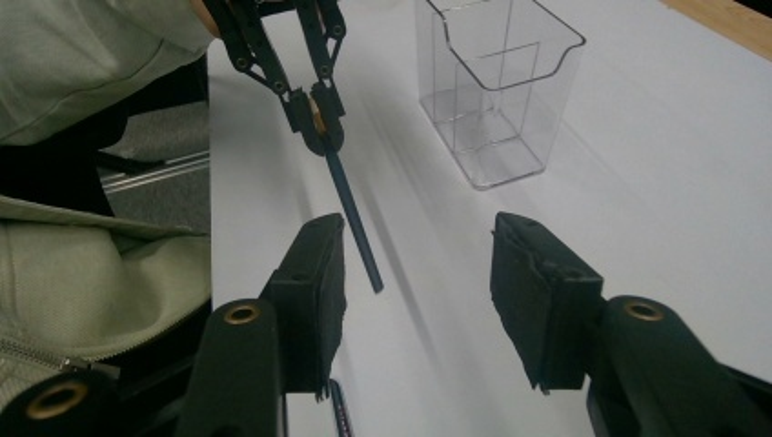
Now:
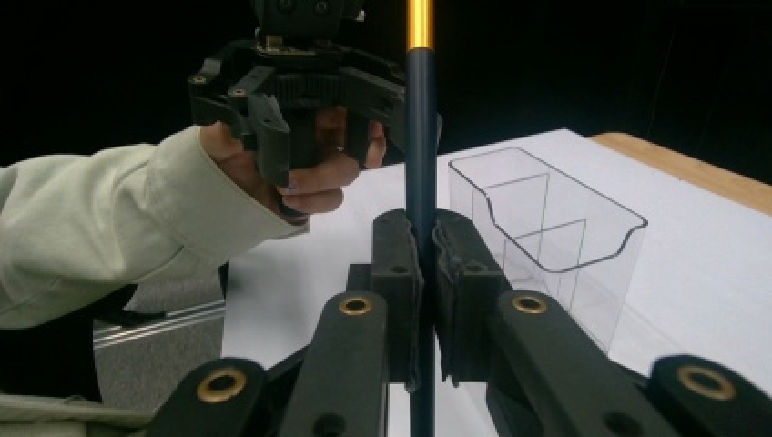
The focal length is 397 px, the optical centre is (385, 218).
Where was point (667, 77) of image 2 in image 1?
out of view
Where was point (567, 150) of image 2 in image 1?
out of view
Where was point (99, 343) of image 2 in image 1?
[108, 188]
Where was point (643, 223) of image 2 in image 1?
[582, 41]
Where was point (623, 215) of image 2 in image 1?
[567, 35]
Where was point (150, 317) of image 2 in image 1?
[150, 165]
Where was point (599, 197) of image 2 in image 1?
[552, 17]
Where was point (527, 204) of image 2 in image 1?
[490, 29]
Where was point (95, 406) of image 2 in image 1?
[115, 218]
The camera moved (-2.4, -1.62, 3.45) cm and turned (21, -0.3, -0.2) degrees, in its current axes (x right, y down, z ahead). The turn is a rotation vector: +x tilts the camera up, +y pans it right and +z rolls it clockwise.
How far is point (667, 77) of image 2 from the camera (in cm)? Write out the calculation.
Match in image 1: out of view, so can't triangulate
Depth by eye ≈ 125.5 cm
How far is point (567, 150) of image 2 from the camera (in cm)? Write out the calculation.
Match in image 1: out of view, so can't triangulate
Depth by eye ≈ 54.5 cm
